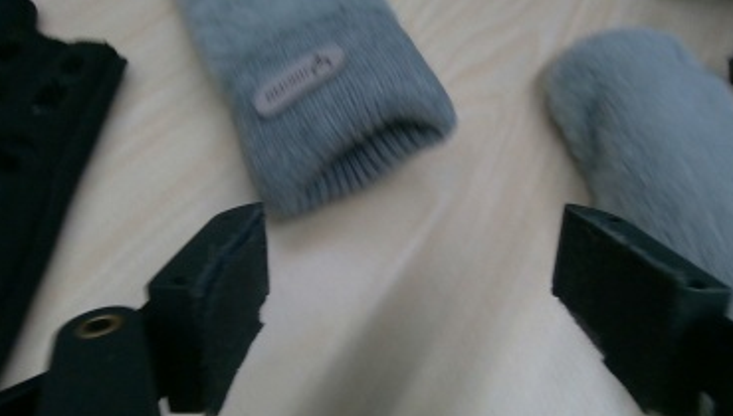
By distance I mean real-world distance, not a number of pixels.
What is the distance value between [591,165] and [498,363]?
0.309ft

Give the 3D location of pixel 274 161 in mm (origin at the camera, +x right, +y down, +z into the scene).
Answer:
(-33, -17, 154)

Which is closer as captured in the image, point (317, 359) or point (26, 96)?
point (317, 359)

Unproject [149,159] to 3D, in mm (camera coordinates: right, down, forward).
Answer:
(-91, -20, 181)

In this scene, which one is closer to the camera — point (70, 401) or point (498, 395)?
point (70, 401)

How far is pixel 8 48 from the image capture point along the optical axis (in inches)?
7.49

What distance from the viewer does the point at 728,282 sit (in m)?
0.136

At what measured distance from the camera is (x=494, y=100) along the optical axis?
0.213 meters

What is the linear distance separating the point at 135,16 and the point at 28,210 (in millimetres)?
122

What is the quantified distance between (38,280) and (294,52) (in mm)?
122

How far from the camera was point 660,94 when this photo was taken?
0.173 meters

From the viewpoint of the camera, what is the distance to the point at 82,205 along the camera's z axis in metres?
0.169

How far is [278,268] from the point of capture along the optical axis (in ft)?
0.528

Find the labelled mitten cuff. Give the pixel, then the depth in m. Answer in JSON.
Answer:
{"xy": [335, 115], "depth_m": 0.150}

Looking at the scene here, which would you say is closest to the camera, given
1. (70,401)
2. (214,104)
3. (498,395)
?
(70,401)

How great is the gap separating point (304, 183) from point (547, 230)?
101mm

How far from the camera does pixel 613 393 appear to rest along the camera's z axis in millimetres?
147

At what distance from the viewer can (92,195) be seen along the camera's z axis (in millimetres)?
171
